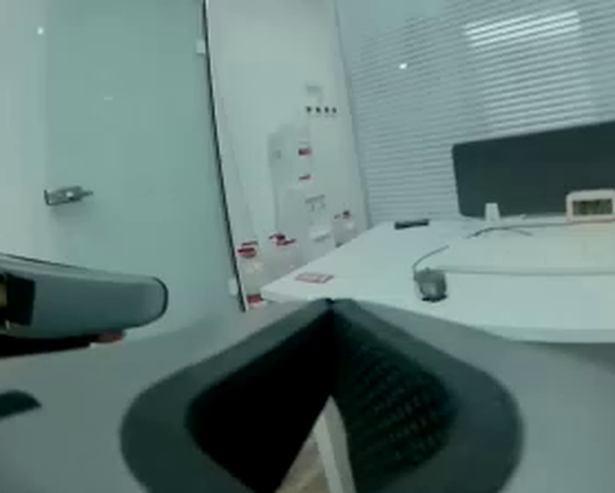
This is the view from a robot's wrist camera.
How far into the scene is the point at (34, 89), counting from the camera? The depth is 1.22 m.
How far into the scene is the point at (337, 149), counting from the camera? The depth is 2.55 m.
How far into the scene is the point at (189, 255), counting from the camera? The depth is 1.81 m.
